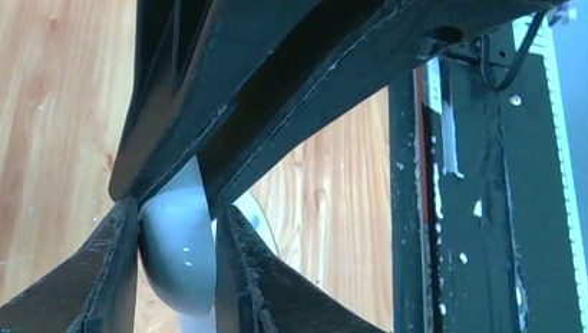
### Could you figure out which of pixel (x=380, y=72) and pixel (x=509, y=263) is farther away?
Pixel (x=509, y=263)

### Tell me how far it is between pixel (x=380, y=72) and pixel (x=509, y=263).
16.1 in

### Give me the direct distance from pixel (x=521, y=168) to pixel (x=188, y=168).
17.2 in

### Quick one: depth of pixel (x=188, y=168)?
5.7 in

### dist pixel (x=509, y=62) to pixel (x=149, y=7)?
18.4 in

### What distance separates pixel (x=149, y=7) from the camera?
5.8 in

### Which object lies further away from the lens, pixel (x=521, y=168) or pixel (x=290, y=310)?
Pixel (x=521, y=168)

### From this vantage point, how far off is pixel (x=509, y=62)?
22.0 in

